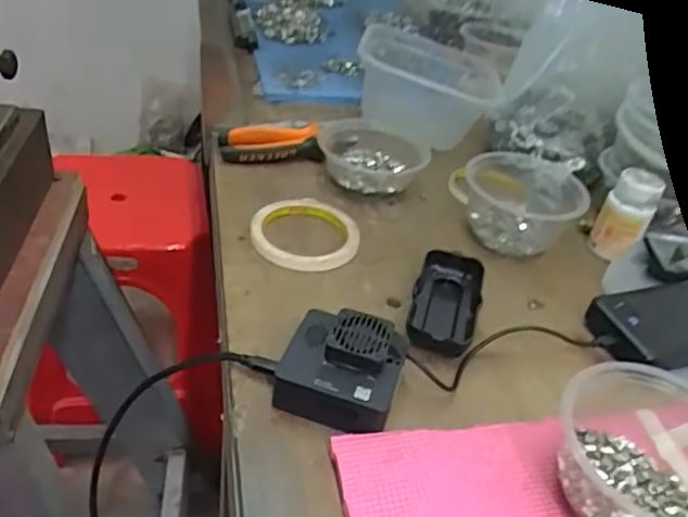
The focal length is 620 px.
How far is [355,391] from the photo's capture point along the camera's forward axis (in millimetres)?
397

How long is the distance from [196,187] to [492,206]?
1.932 ft

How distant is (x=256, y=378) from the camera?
432mm

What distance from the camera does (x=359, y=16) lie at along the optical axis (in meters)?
1.121

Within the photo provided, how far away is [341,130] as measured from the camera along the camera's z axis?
65.8 cm

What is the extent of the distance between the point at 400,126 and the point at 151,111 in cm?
94.5

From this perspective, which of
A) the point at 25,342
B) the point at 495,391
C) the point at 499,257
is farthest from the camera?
the point at 499,257

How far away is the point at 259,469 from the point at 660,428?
10.96 inches

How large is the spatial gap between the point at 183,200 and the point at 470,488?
0.764 meters

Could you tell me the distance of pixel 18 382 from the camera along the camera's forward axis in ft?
1.599

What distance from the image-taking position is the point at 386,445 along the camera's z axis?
15.41 inches

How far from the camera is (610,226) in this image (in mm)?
588

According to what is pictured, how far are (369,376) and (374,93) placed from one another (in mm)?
414

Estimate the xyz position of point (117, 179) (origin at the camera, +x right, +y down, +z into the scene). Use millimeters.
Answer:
(-363, -126, 999)

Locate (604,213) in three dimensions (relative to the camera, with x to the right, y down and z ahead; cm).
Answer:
(24.9, -4.3, 59.3)

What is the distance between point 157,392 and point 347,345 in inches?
21.49

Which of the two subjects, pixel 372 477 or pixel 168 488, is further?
pixel 168 488

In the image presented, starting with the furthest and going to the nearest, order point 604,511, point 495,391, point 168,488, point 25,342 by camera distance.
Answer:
point 168,488 > point 25,342 > point 495,391 > point 604,511

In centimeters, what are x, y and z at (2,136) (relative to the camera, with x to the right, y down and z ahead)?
(-28.2, -10.1, 51.4)

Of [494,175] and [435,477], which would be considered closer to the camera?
[435,477]

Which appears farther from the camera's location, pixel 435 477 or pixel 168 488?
pixel 168 488

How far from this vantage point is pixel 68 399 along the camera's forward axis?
40.14 inches

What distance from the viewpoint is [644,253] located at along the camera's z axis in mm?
600
